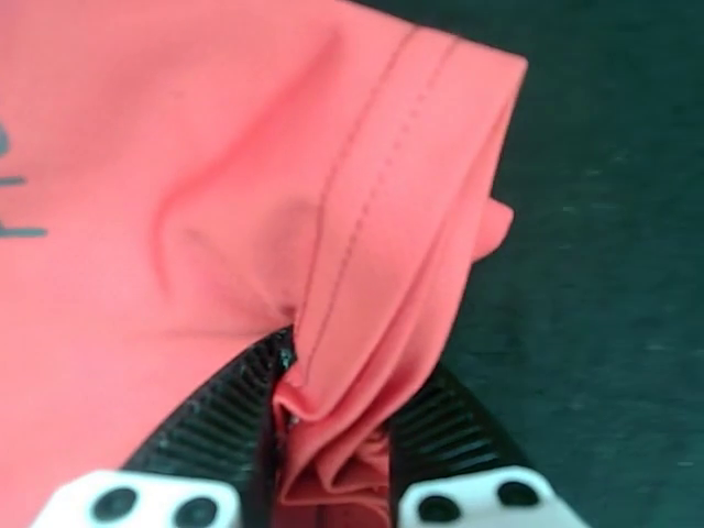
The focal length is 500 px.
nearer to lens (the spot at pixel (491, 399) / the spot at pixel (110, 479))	the spot at pixel (110, 479)
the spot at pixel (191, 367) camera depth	5.0 in
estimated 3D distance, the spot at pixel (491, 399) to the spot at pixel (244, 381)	2.6 in
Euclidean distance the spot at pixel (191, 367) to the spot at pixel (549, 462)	4.0 in
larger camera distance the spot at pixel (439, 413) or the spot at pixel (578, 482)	the spot at pixel (578, 482)
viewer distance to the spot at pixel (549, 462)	5.5 in
